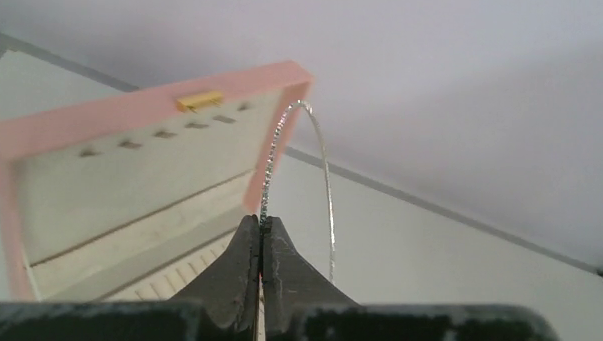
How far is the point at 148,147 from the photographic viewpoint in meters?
0.270

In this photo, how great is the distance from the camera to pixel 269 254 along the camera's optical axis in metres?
0.106

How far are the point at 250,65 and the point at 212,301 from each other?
52.1 centimetres

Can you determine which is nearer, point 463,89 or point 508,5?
point 508,5

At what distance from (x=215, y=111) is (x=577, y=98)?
53.0cm

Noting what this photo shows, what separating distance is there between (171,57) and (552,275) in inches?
29.60

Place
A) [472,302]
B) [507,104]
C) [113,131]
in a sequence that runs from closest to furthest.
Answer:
[113,131]
[507,104]
[472,302]

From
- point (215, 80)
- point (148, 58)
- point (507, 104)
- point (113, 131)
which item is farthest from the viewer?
point (507, 104)

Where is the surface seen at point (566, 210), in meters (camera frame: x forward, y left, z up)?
(0.785, -0.461, -0.070)

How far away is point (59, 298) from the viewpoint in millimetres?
308

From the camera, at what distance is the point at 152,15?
516 mm

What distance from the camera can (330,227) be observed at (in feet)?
1.917

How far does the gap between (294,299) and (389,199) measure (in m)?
0.645

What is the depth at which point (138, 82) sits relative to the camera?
1.938ft

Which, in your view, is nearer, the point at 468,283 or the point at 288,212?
the point at 288,212

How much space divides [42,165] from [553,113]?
2.091 ft

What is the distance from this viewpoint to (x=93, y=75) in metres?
0.570

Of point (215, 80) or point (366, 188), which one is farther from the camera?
point (366, 188)

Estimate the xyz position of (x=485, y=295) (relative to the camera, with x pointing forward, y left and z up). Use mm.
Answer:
(681, -281, -193)

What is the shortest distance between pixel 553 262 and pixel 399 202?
35.4 cm

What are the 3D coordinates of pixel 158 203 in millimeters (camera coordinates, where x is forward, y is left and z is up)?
(334, 115, -26)

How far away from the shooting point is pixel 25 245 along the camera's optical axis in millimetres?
256

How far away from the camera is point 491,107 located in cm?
61.6
